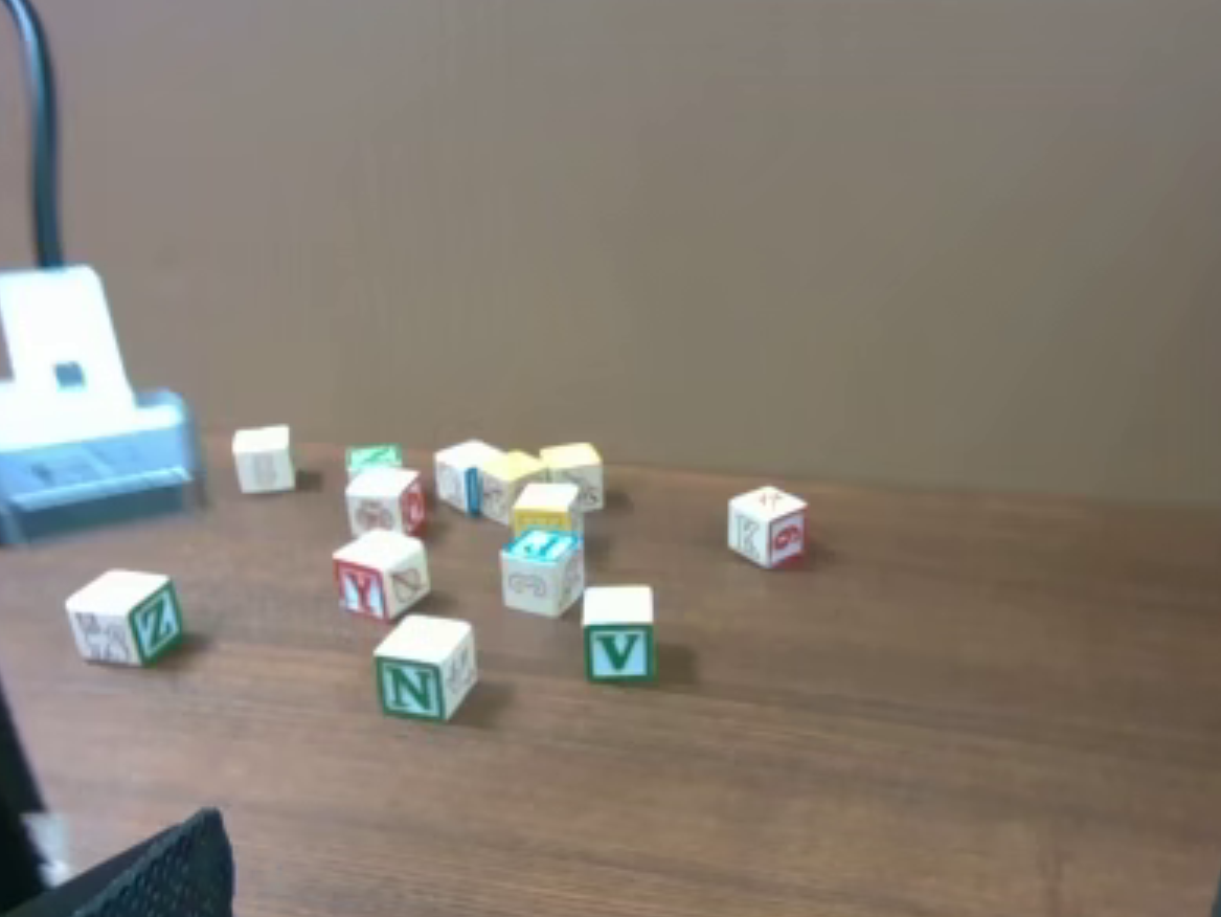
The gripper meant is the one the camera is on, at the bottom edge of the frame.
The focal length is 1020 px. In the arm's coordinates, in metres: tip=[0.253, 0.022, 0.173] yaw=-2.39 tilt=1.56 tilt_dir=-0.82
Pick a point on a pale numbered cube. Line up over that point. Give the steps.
Pale numbered cube: at (381, 563)
Spot straight below the gripper: below the picture
Error right in the picture ≈ -0.157 m
Error up in the picture ≈ 0.346 m
Picture right, in the arm's axes = (cos(yaw), sin(yaw)) = (cos(-2.39), sin(-2.39)) = (-0.731, -0.683)
Picture up, in the arm's axes = (-sin(yaw), cos(yaw)) = (0.683, -0.731)
Move = error right × picture right + error up × picture up = -0.157 × (-0.731, -0.683) + 0.346 × (0.683, -0.731) = (0.351, -0.146) m
Goal = tip + move = (0.253, 0.022) + (0.351, -0.146) = (0.604, -0.124) m
Distance to move = √(0.351² + (-0.146)²) = 0.380 m
Lined up before moving (within 0.02 m)? 0.380 ≥ 0.02, so no
